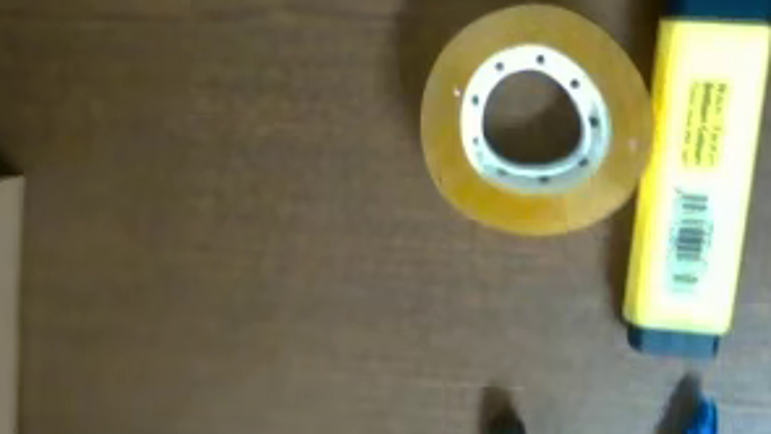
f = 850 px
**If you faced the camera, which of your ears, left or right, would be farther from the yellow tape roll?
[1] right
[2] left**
1

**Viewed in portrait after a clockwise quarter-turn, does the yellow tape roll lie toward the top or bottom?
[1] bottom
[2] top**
1

